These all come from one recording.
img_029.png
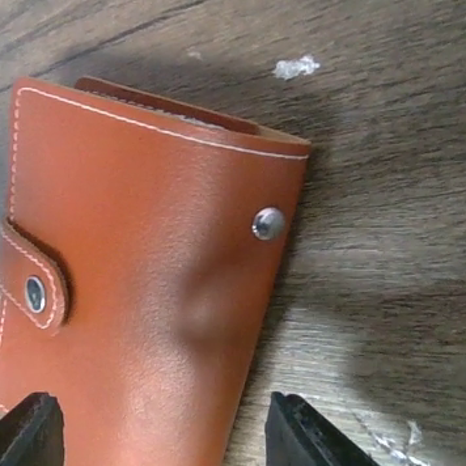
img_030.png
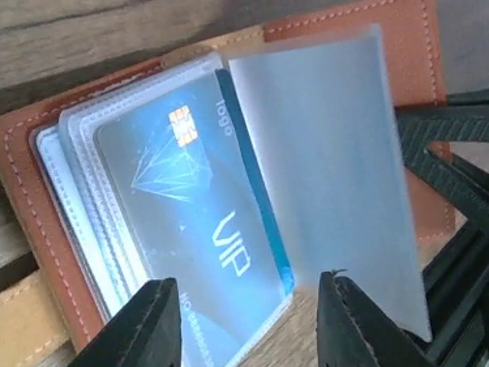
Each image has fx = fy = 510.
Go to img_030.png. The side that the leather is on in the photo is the right.
